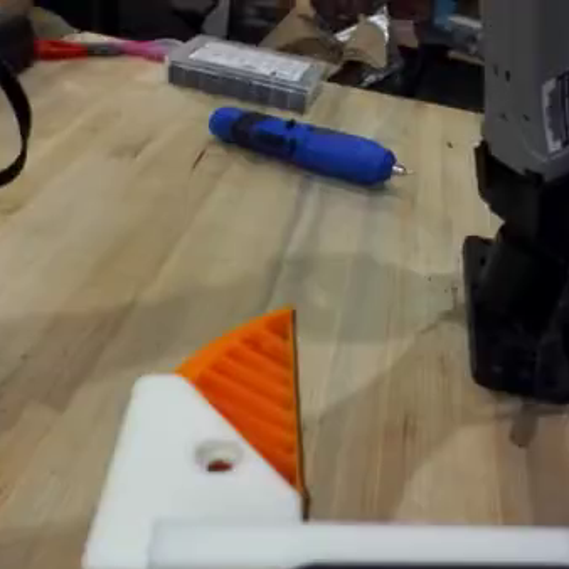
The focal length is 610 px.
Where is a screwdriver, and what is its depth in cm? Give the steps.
Pixel: (307, 147)
Endpoints: (300, 167), (312, 124)
Size in the image = sqrt((312 - 300)**2 + (167 - 124)**2) = 45 px
Real size ~ 4.5 cm
Depth = focal length * real size / size in the image = 610 * 4.5 / 45 = 61.0 cm
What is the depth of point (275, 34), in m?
1.52
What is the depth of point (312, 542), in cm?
10.6
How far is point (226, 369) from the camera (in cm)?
16.4
